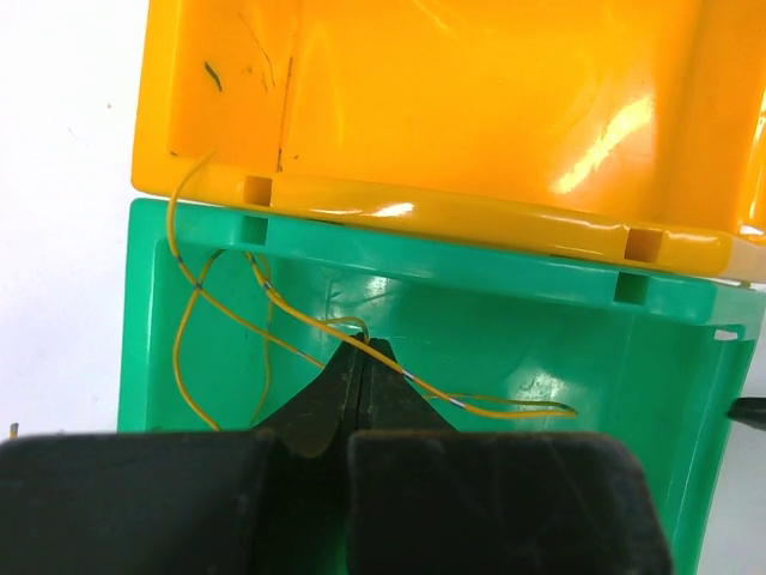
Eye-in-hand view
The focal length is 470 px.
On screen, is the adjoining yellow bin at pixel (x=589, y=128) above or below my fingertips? The adjoining yellow bin at pixel (x=589, y=128) appears above the fingertips in the 2D image.
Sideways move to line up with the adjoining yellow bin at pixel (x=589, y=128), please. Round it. 8 cm to the right, approximately.
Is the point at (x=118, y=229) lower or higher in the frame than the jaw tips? In the frame, the point at (x=118, y=229) appears higher than the jaw tips.
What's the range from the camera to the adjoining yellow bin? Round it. It's 17 cm away.
